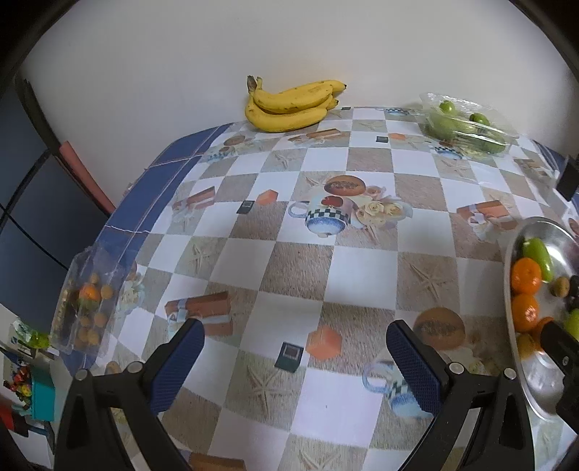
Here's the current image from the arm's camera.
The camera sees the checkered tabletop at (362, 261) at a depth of eight inches.
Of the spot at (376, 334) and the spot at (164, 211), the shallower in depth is the spot at (376, 334).
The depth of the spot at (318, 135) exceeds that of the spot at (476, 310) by eight inches.
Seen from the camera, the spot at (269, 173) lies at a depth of thirteen inches.
